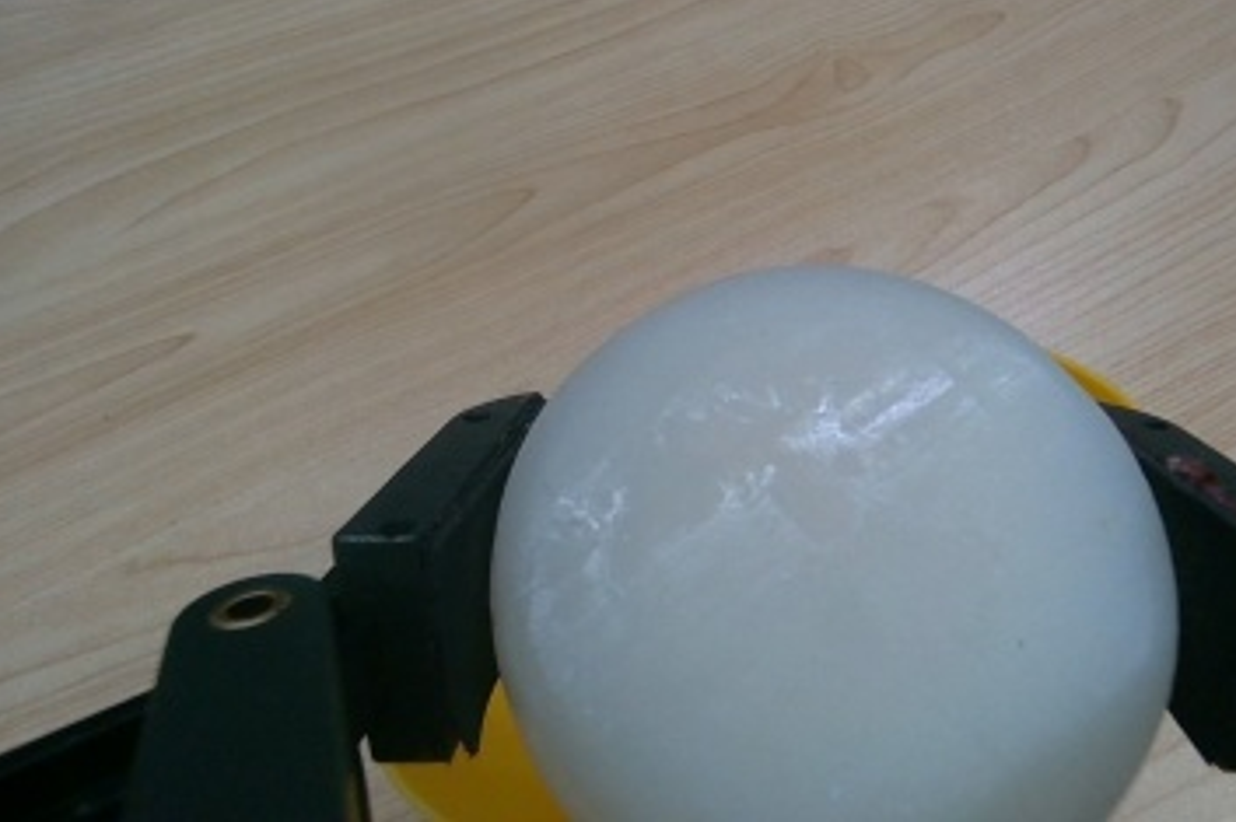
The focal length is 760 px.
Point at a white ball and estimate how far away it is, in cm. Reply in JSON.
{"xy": [835, 596], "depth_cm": 6.5}
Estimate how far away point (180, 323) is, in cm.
20.0
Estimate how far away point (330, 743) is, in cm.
5.1
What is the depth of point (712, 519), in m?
0.067
